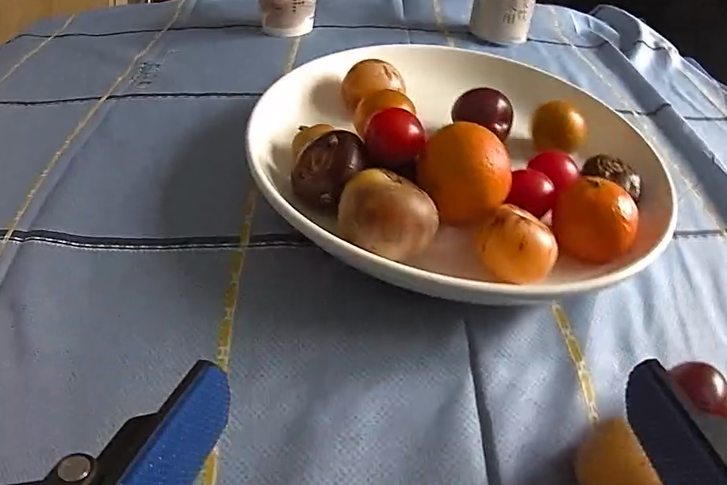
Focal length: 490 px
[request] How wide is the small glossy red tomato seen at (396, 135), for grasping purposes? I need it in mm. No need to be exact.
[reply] 30 mm
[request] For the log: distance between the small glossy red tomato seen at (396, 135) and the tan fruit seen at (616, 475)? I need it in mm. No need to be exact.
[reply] 180 mm
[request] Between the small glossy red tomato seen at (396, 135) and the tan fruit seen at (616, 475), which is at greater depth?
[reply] The small glossy red tomato
